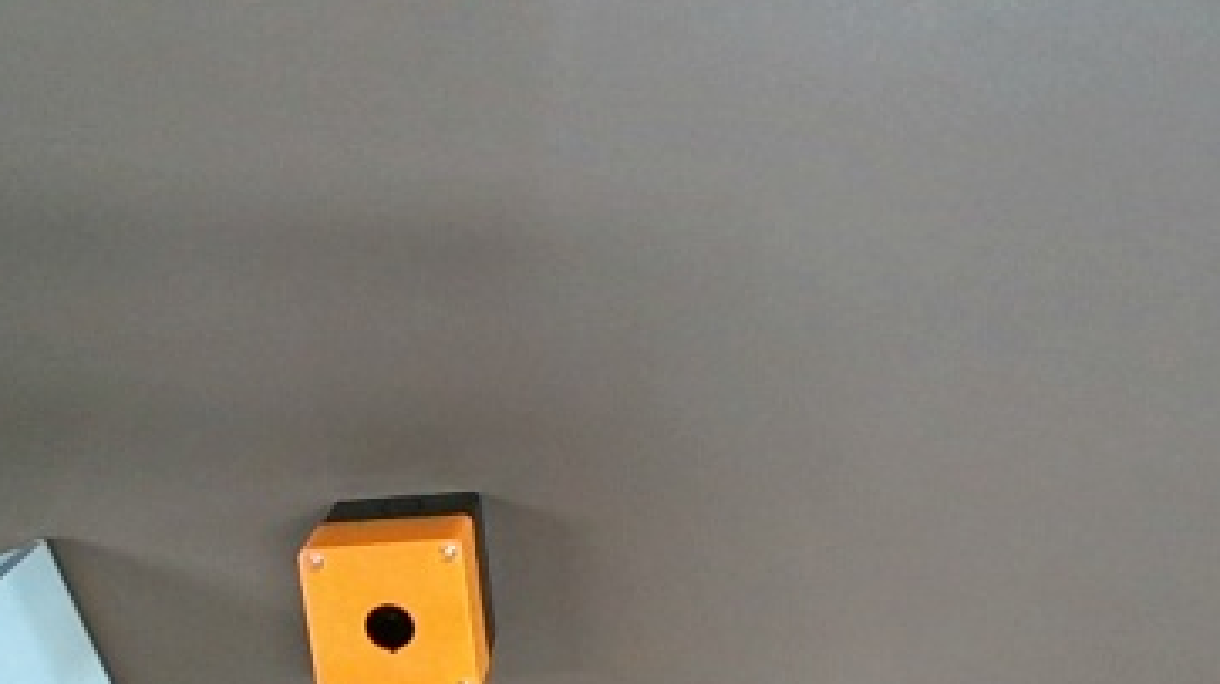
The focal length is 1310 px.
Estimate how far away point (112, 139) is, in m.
0.587
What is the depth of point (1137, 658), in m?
0.655
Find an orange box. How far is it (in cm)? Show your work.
Pixel: (395, 567)
Opposite edges: (306, 612), (487, 593)
Span in the image = √((487 - 306)² + (612 - 593)²) = 182 px
Real span ≈ 7.9 cm
Distance from the camera = focal length × real span / span in the image = 1310 × 7.9 / 182 = 56.9 cm
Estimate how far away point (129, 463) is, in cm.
62.0
